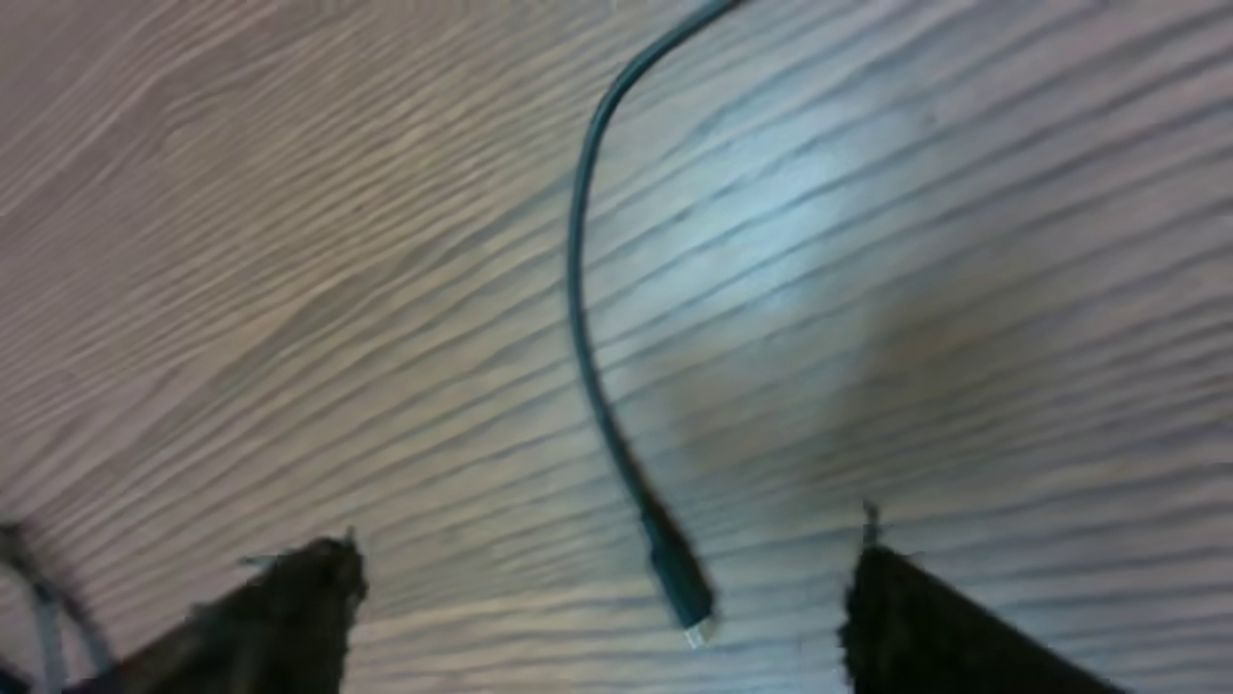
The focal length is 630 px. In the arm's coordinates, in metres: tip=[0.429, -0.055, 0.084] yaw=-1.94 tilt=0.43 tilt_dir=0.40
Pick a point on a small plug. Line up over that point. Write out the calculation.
Small plug: at (679, 583)
Where the gripper would land: (707, 430)
Offset right in the picture: about -0.007 m
Offset up in the picture: about -0.047 m
Picture right, in the arm's axes = (cos(yaw), sin(yaw)) = (cos(-1.94), sin(-1.94)) = (-0.361, -0.933)
Picture up, in the arm's axes = (-sin(yaw), cos(yaw)) = (0.933, -0.361)
Move = offset right * picture right + offset up * picture up = -0.007 * (-0.361, -0.933) + (-0.047) * (0.933, -0.361) = (-0.041, 0.023) m
New position = tip + move = (0.429, -0.055) + (-0.041, 0.023) = (0.388, -0.032) m
Distance to move = sqrt((-0.041)^2 + 0.023^2) = 0.047 m
Lined up already (within 0.02 m)? 0.047 >= 0.02, so no
